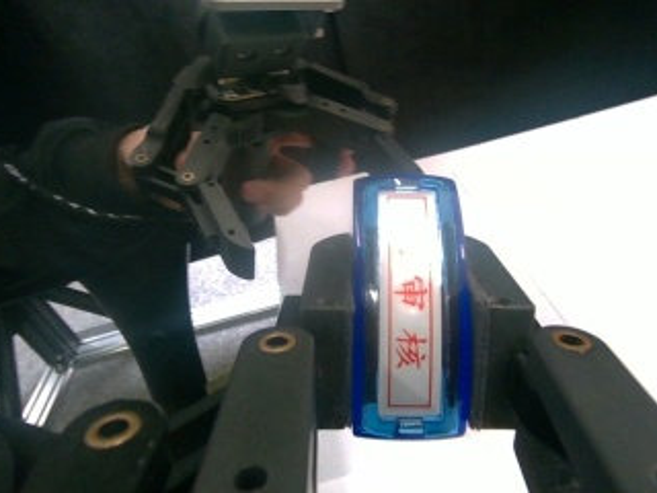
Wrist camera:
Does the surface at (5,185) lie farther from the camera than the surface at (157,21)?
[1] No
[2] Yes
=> 1
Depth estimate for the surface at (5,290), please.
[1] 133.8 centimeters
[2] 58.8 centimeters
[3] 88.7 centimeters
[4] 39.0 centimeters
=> 4
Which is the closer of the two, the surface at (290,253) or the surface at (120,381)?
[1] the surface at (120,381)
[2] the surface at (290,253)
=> 2
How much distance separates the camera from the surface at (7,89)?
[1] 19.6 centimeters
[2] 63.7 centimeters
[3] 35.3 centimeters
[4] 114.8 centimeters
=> 4
